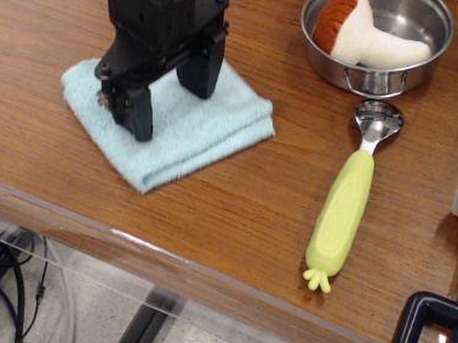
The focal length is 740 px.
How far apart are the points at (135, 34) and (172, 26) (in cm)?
2.7
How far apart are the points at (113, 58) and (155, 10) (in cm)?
3.9
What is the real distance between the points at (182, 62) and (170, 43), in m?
0.036
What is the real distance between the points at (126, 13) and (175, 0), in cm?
4.3
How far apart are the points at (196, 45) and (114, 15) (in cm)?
5.5
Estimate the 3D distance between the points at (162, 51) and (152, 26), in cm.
1.7
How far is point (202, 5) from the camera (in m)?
0.448
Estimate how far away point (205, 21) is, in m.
0.438
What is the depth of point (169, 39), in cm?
41.2
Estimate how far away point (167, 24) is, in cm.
40.4
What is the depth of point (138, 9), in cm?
40.6
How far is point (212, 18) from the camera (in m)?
0.443
